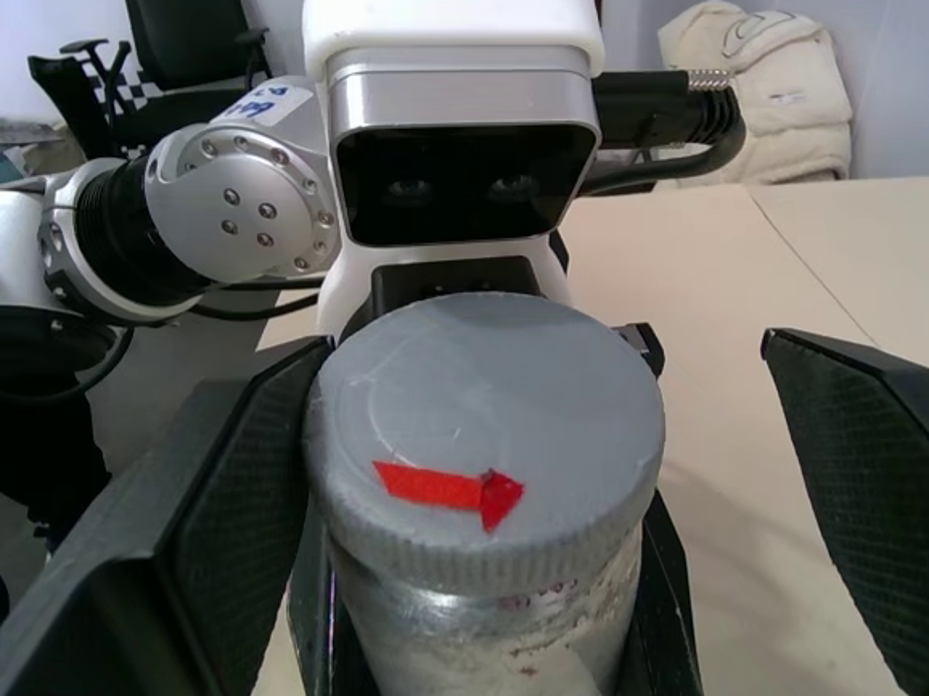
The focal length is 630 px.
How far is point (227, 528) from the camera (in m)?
0.061
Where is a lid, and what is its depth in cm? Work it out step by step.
Position in the image: (516, 386)
Opposite edges: (306, 444), (662, 444)
Size in the image = 662 − 306 = 356 px
True size ≈ 4.1 cm
Depth = focal length × true size ÷ size in the image = 630 × 4.1 ÷ 356 = 7.3 cm
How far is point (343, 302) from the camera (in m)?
0.138
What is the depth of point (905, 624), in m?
0.068
